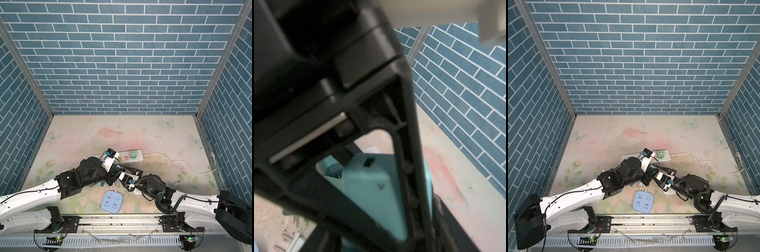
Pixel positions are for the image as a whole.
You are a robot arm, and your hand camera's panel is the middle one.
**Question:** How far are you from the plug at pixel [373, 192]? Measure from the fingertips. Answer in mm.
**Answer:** roughly 28 mm

